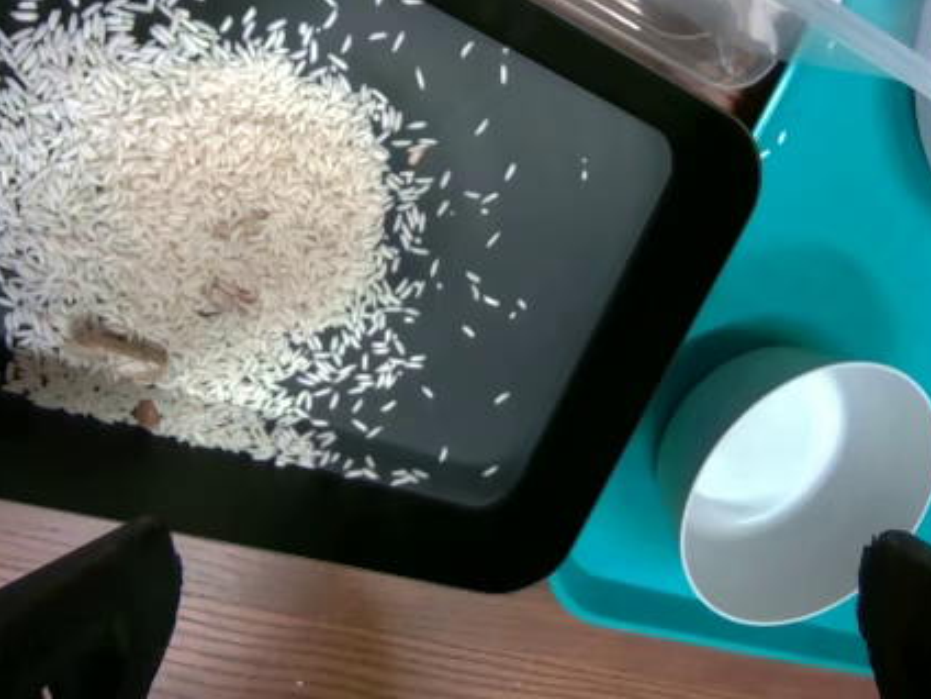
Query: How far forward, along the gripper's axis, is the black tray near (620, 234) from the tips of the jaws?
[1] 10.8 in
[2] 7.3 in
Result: [2] 7.3 in
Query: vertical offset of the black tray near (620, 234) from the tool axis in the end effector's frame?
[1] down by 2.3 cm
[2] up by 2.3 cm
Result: [1] down by 2.3 cm
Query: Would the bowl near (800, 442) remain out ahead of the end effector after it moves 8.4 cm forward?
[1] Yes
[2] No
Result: [1] Yes
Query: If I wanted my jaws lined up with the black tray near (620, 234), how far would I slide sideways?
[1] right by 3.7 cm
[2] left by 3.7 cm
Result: [1] right by 3.7 cm
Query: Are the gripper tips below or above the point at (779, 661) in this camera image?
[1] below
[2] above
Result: [2] above
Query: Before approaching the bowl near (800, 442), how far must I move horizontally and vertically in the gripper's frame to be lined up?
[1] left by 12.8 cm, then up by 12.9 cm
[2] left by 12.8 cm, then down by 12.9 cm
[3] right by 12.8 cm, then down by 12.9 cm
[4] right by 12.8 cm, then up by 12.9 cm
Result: [3] right by 12.8 cm, then down by 12.9 cm
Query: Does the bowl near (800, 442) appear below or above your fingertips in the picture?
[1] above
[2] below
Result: [1] above
